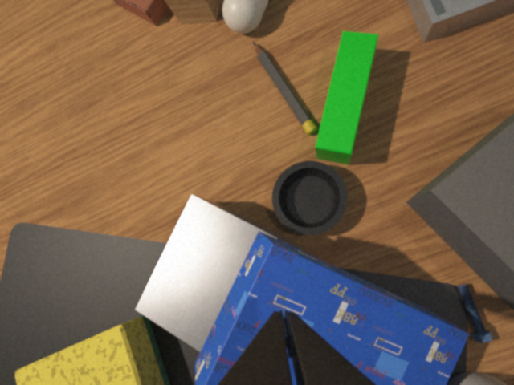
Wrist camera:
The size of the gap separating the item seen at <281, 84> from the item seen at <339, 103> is 0.2 in.
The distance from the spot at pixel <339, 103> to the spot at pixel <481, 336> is 6.6 in.
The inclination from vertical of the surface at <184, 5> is 0 deg.
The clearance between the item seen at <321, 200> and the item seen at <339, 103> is 0.2 in.
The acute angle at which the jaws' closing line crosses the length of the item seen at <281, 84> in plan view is 58 deg.
